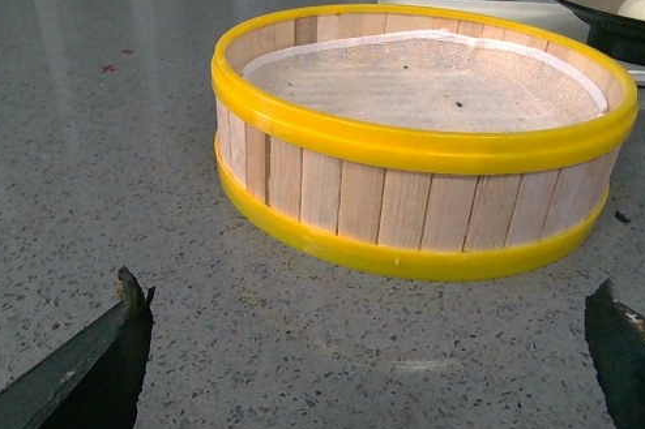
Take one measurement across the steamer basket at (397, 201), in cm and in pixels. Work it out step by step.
True span ≈ 18.1 cm
Edge pixels: (217, 117), (612, 167)
Span in pixels = sqrt((612 - 217)^2 + (167 - 117)^2) = 398 px
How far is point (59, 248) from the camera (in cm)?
23.1
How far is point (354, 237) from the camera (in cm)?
22.2
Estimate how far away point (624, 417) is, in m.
0.09
